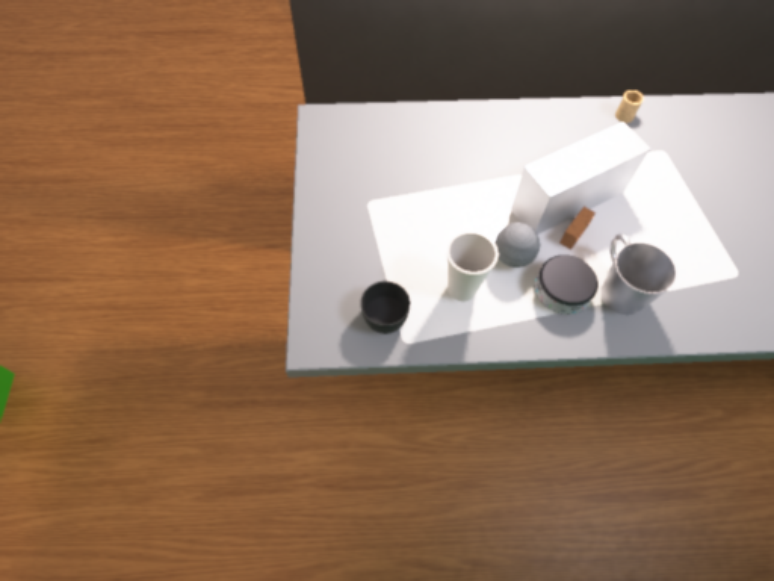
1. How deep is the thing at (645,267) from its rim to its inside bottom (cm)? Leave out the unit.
7.8
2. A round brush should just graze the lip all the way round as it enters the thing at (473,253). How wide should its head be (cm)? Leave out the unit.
6.2
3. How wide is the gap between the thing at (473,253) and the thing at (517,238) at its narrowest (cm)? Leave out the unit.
3.8
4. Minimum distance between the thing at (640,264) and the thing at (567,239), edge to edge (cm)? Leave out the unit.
4.3
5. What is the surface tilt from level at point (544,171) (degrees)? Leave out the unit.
0
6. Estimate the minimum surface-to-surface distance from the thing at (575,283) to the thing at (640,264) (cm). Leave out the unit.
1.0
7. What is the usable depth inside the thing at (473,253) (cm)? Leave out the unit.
9.9
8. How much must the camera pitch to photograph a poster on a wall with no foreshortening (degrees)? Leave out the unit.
61
